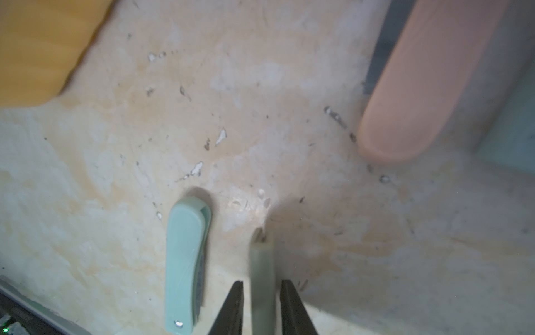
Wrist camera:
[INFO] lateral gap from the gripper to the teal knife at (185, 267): 4.3 centimetres left
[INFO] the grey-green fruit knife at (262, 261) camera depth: 8.1 centimetres
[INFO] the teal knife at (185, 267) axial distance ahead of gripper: 0.8 centimetres
